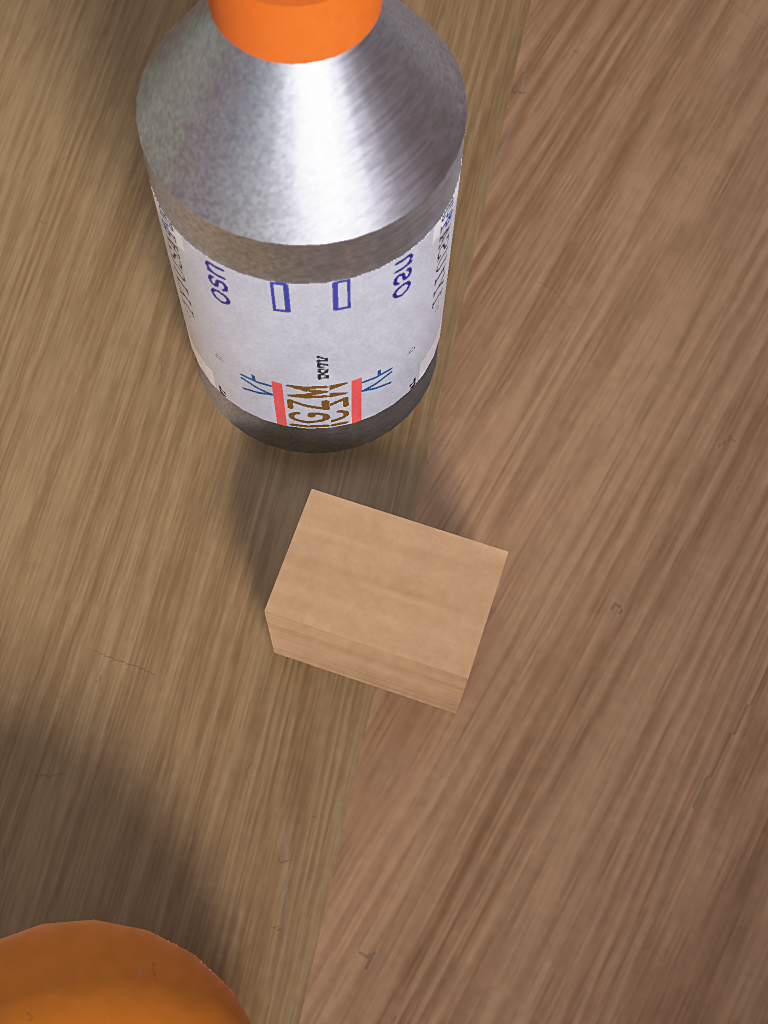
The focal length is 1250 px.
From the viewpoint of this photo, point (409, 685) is 0.282m away.
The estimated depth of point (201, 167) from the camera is 0.225m.
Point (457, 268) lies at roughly 0.336m from the camera.
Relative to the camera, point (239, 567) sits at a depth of 0.304m.
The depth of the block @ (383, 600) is 0.266m.
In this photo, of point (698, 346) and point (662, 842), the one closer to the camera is point (662, 842).
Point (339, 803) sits 0.284m from the camera.
